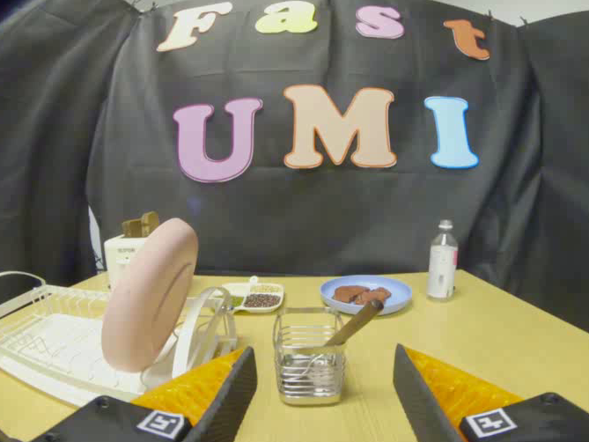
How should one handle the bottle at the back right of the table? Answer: It should be held gently around its body and kept upright so that it does not tip over.
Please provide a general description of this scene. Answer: A yellowish table holds several kitchen items, including a dish rack, a metal wire container, a plate of brown food and a toaster. Behind the table hangs a dark curtain decorated with large colourful letters. Two gripper fingers with orange surfaces extend into the view from the bottom.
How far into the scene is the basket at 310,366, counting from the camera? Answer: Around 0.261 m.
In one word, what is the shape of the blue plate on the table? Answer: Round
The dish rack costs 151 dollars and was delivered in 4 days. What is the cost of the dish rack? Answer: The dish rack costs 151 dollars.
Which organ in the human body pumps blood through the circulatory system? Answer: The heart pumps blood through the circulatory system.
